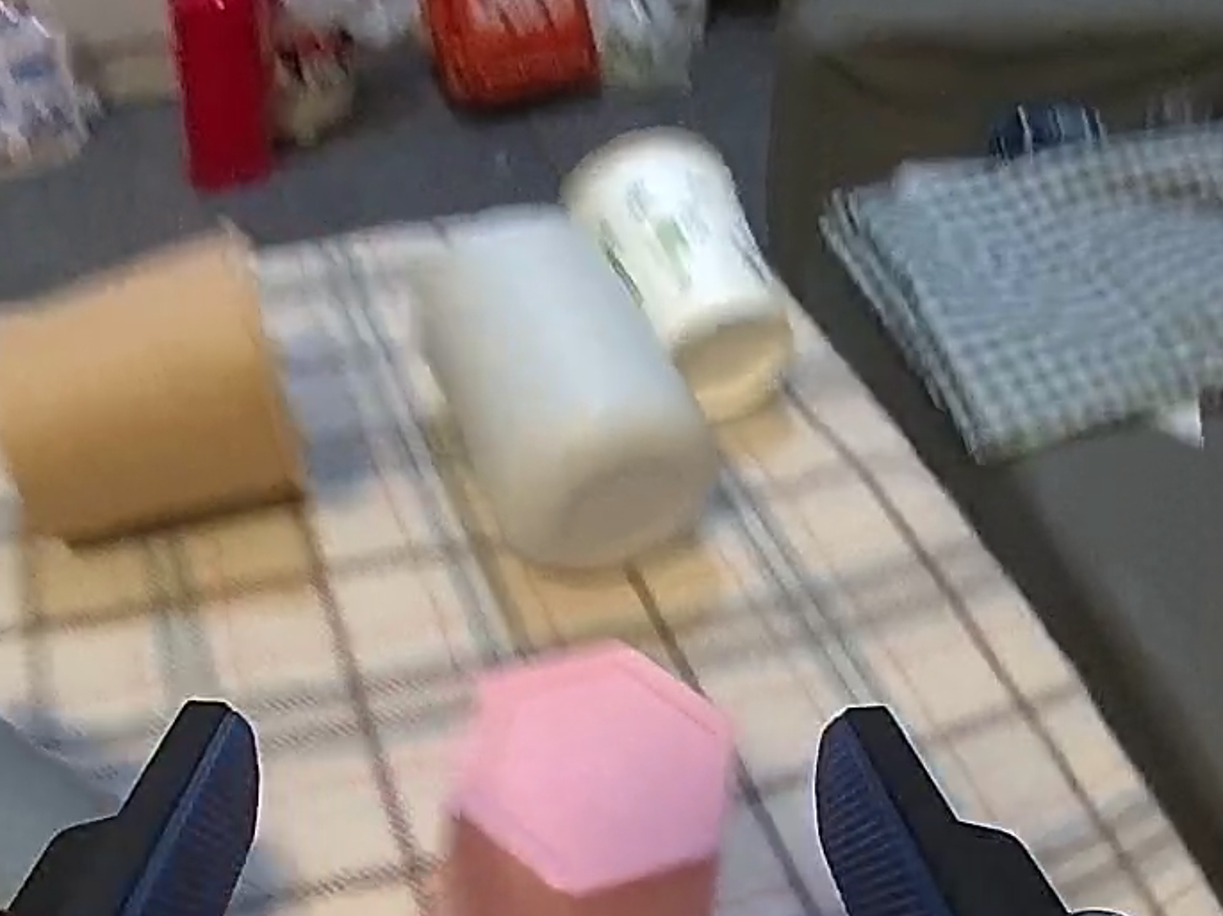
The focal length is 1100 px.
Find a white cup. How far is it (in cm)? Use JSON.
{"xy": [574, 408], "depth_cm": 30.8}
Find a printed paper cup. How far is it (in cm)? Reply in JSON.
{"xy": [689, 255], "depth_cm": 37.5}
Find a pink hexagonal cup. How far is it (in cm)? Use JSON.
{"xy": [587, 859], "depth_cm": 17.7}
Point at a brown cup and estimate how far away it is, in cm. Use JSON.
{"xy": [148, 401], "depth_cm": 30.3}
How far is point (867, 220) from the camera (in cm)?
84.0
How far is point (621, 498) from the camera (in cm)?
31.5
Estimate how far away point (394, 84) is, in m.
1.72
